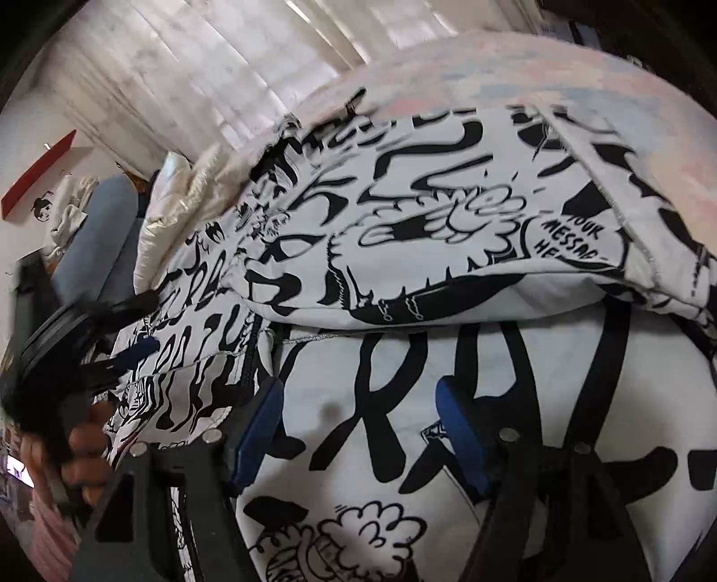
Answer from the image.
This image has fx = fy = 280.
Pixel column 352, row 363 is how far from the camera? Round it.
approximately 14 cm
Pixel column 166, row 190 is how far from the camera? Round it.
approximately 41 cm
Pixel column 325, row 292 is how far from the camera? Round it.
approximately 17 cm
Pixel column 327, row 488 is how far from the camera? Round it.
approximately 11 cm
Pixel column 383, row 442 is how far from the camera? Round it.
approximately 11 cm
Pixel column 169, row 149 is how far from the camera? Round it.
approximately 108 cm
